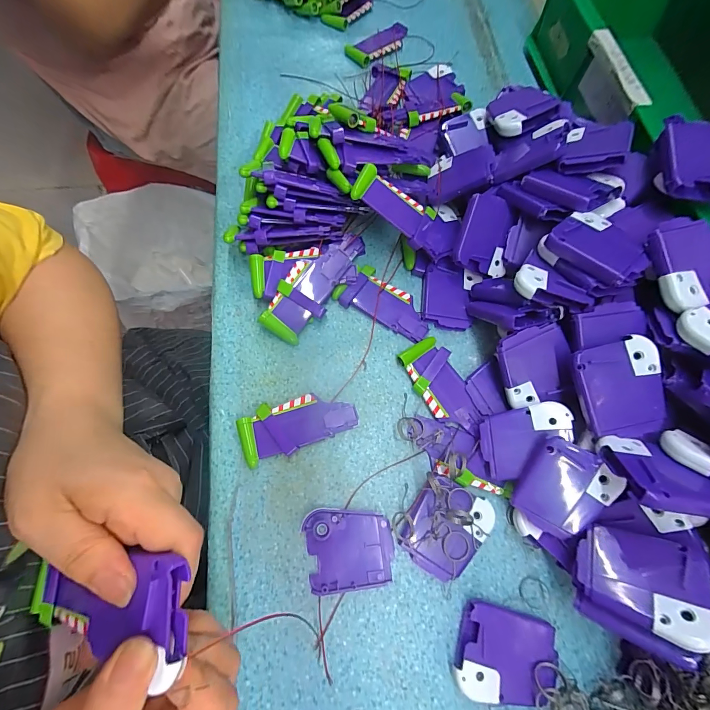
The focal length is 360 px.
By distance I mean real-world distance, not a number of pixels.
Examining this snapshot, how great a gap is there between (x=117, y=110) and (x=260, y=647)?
2.585ft

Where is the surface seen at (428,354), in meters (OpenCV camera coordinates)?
(0.061, 0.000, 0.299)

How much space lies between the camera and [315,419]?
281 millimetres

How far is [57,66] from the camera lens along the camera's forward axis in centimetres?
54.0

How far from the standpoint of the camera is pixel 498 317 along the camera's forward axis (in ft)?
0.876

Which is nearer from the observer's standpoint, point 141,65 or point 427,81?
point 427,81

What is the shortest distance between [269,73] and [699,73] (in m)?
0.724

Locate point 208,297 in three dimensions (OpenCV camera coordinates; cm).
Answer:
(-31.0, -12.1, 75.3)

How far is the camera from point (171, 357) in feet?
1.489

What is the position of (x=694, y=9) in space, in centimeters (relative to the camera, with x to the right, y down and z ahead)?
(47.1, -48.0, 49.6)

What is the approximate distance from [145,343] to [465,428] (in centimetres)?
41.8

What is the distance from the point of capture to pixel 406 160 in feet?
1.059

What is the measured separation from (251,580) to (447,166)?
0.384 meters

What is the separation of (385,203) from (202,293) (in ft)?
1.854

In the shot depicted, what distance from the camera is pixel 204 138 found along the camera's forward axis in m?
0.647

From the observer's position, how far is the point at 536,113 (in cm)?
31.3

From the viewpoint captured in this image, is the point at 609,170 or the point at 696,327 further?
the point at 609,170

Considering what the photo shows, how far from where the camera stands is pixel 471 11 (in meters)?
0.452

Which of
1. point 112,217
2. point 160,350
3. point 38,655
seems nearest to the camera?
point 38,655

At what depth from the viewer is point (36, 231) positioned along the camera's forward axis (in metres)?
0.281

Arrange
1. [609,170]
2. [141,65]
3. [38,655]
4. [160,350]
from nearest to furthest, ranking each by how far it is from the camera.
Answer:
[38,655], [609,170], [160,350], [141,65]

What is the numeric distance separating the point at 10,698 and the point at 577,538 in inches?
13.39

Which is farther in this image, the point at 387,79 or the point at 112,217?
the point at 112,217
